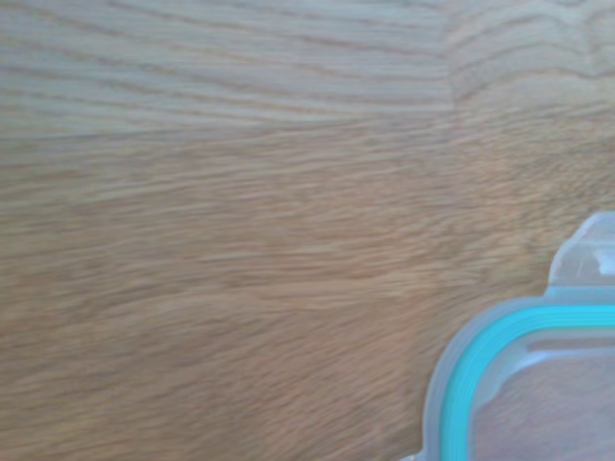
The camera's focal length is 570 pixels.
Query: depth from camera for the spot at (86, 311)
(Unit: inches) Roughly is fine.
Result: From the lens, the spot at (86, 311) is about 5 inches away.
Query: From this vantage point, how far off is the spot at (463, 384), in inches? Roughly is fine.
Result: The camera is separated from the spot at (463, 384) by 6 inches.
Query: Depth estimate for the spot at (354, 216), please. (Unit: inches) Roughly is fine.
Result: The distance between the camera and the spot at (354, 216) comes out to 6 inches.
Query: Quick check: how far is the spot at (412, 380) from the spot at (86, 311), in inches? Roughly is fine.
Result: The actual distance between the spot at (412, 380) and the spot at (86, 311) is close to 3 inches.
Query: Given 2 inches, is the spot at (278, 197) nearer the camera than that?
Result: no
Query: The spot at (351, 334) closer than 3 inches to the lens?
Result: no
